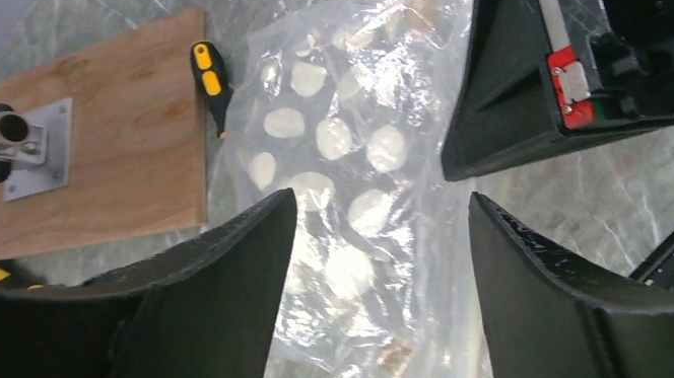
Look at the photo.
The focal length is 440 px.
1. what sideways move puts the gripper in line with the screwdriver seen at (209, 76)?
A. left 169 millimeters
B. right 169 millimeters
A
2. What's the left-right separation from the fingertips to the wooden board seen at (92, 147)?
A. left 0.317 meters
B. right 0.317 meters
A
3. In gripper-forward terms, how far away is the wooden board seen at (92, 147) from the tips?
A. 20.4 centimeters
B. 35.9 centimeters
A
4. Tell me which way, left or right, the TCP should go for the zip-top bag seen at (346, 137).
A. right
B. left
B
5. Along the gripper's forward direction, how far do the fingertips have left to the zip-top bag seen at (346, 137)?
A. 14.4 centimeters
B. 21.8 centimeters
A
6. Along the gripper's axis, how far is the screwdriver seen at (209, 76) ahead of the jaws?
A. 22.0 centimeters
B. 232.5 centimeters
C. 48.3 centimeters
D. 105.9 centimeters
A
